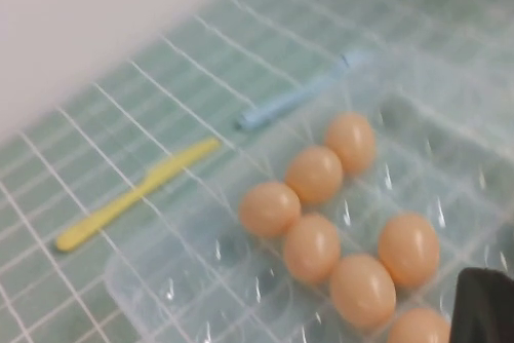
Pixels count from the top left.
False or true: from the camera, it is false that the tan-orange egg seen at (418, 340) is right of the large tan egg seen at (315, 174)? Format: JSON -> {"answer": "false"}
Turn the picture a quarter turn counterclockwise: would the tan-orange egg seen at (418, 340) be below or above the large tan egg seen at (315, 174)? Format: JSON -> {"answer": "above"}
